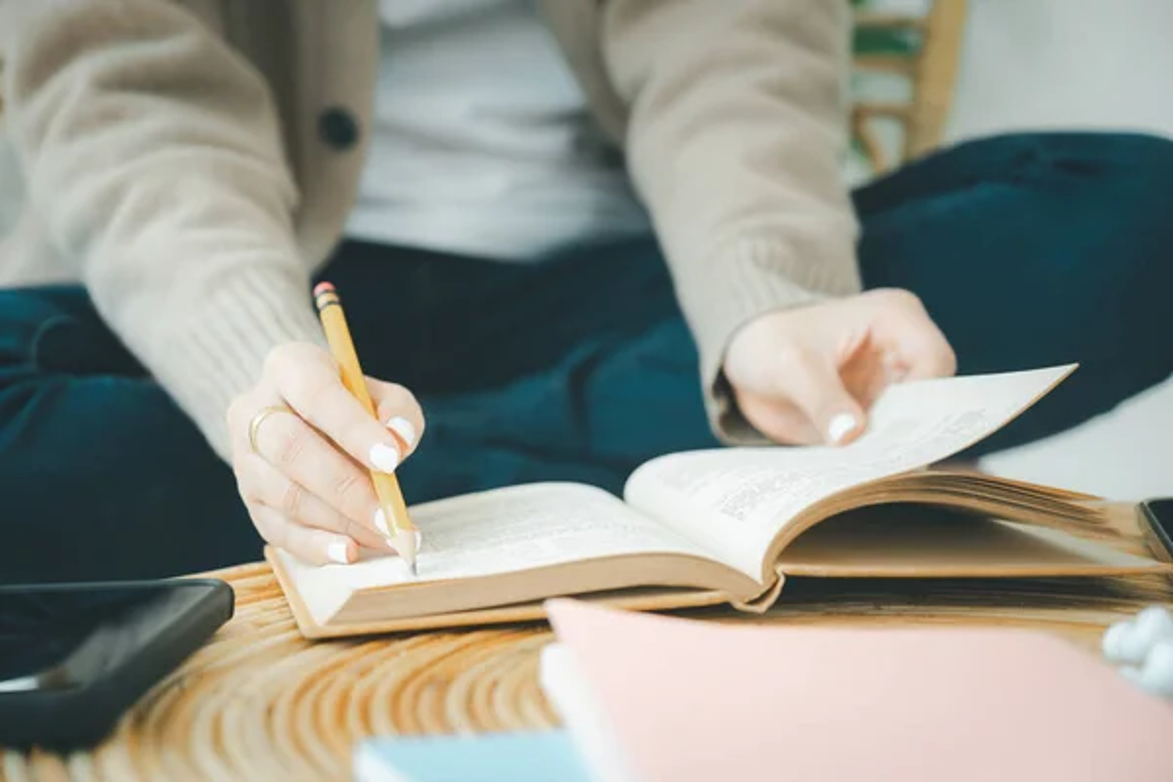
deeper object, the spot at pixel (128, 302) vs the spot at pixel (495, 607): The spot at pixel (128, 302).
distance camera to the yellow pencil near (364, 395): 629 millimetres.
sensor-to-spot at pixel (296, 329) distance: 784 millimetres.
